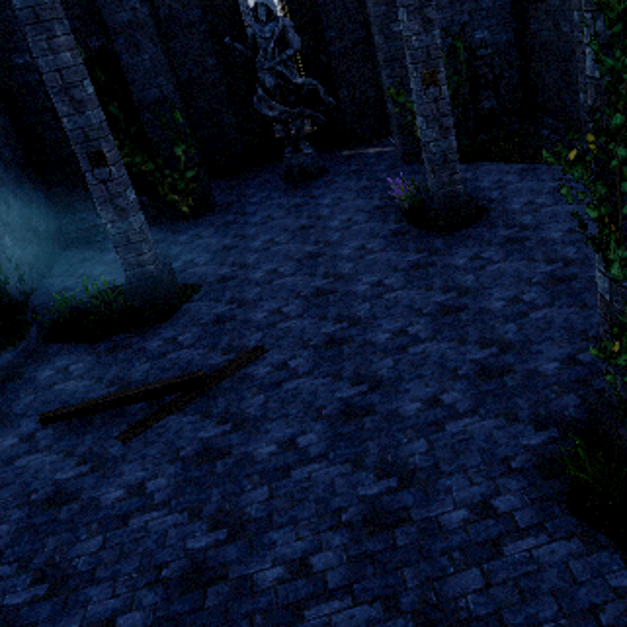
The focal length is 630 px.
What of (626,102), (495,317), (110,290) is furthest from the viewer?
(110,290)

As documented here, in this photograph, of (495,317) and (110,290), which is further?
(110,290)

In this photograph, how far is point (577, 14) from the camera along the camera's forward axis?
10716mm

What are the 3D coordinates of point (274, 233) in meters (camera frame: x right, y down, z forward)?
(-0.68, -1.56, 12.02)

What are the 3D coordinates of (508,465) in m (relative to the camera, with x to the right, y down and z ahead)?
(1.69, 1.29, 5.27)

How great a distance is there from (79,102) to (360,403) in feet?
18.9

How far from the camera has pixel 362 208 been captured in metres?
12.1

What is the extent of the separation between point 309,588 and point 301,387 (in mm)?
2653

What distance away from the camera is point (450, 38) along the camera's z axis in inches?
520

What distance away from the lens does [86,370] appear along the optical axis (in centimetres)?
894

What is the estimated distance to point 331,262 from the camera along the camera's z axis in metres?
10.1

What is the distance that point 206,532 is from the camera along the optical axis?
5631mm

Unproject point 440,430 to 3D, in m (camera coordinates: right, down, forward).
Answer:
(1.23, 1.09, 5.90)

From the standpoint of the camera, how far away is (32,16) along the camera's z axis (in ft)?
27.2

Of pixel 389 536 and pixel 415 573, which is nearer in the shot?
pixel 415 573

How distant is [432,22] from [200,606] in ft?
25.6

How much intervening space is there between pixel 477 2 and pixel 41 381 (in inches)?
442

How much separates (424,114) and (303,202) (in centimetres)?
456

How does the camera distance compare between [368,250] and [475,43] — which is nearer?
[368,250]

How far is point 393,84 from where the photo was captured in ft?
43.6

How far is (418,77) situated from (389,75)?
452 cm

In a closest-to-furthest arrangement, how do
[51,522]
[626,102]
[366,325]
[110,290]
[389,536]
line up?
[626,102]
[389,536]
[51,522]
[366,325]
[110,290]

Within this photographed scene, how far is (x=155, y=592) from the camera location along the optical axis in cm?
522
